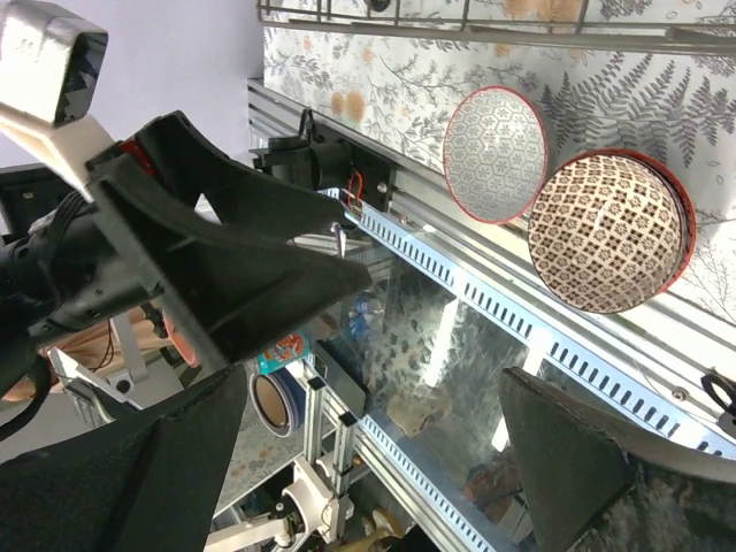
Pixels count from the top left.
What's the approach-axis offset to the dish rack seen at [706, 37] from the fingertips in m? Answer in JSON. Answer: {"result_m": 0.246}
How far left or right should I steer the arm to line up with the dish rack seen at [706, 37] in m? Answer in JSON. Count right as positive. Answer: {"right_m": 0.231}
